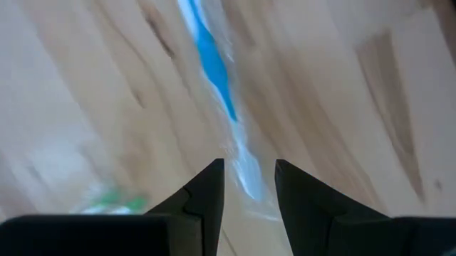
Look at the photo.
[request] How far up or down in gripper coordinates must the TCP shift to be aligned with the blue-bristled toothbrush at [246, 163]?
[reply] Move 2.0 cm down.
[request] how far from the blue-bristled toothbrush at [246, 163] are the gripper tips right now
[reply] I estimate 4.6 cm.
